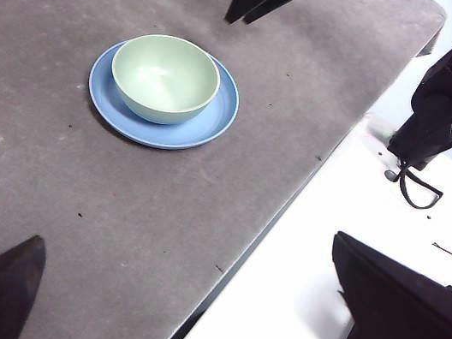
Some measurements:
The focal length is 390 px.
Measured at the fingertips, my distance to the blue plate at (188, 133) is 38.3 centimeters.
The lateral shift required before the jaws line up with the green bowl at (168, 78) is 3.2 centimeters to the left.
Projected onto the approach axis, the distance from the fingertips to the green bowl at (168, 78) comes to 44.3 centimeters.
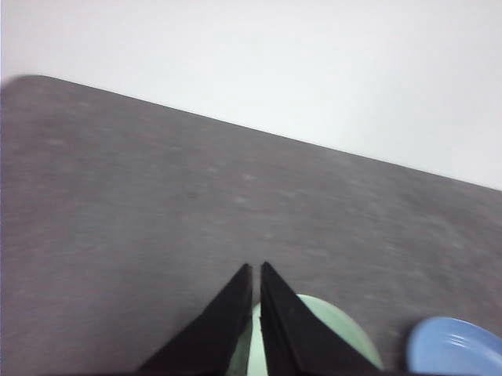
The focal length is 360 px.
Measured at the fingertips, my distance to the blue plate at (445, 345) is 44.3 centimeters.
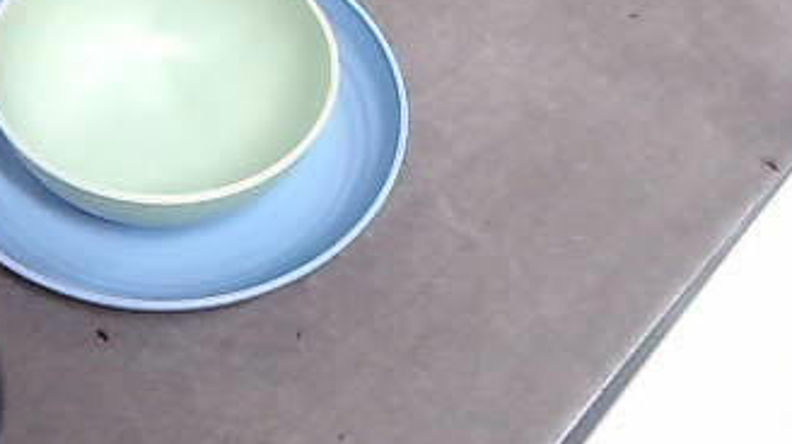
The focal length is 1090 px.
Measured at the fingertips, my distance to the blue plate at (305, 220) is 34.3 centimeters.
